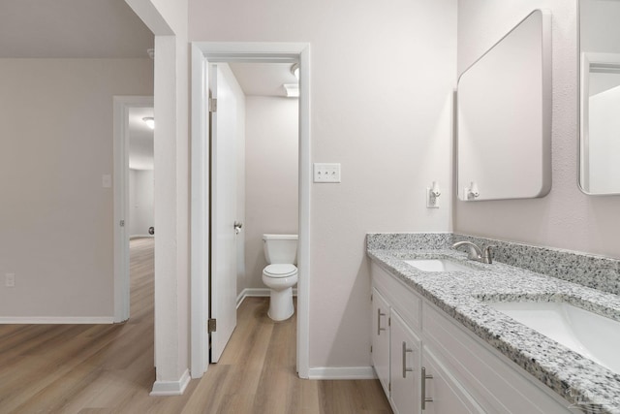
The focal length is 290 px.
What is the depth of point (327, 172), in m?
1.756
